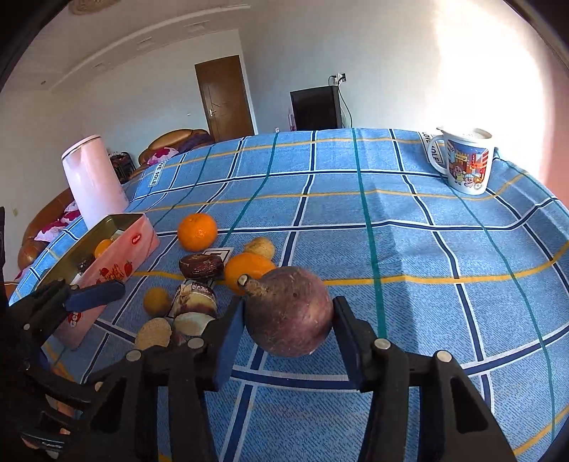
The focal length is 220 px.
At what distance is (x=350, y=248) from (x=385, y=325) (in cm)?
8.2

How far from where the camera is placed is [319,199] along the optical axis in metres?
0.28

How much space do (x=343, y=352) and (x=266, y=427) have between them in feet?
0.21

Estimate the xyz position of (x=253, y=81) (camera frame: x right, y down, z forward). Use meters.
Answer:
(-0.616, -2.943, 3.100)

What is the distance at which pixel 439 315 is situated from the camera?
0.404ft

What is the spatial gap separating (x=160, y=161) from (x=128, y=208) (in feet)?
10.29

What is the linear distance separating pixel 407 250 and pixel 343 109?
66.34 inches

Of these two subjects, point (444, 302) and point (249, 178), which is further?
point (249, 178)

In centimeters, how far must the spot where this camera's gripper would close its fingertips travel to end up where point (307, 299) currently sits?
3.4

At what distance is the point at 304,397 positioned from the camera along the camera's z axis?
0.332 ft

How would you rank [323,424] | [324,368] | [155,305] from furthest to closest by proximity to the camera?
[155,305] > [324,368] > [323,424]

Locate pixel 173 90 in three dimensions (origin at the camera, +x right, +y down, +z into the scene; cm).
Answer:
(-211.6, -287.0, 289.1)

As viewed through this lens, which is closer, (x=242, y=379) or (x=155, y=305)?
(x=242, y=379)

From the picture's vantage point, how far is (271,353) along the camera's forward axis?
0.332 ft

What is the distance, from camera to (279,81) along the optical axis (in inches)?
87.95

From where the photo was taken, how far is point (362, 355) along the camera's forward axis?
2.80 inches

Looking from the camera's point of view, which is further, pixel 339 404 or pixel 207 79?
pixel 207 79

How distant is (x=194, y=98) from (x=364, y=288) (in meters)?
4.49

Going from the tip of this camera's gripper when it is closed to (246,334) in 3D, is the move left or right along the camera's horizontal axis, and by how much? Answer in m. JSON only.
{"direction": "left", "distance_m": 0.030}

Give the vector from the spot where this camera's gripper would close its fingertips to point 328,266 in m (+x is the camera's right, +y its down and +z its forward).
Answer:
(0.034, -0.018, 0.055)

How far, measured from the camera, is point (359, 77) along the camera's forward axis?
3.716ft

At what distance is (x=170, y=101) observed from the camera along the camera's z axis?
117.69 inches

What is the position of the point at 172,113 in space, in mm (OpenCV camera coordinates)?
(-2145, -2453, 3139)

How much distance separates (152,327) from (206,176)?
35.4cm

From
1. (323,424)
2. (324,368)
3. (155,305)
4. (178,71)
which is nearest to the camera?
(323,424)

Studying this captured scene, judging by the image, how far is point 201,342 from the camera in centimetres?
7.7

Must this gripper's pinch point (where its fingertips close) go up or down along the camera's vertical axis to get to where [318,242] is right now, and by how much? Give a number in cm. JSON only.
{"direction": "up", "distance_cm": 3.9}
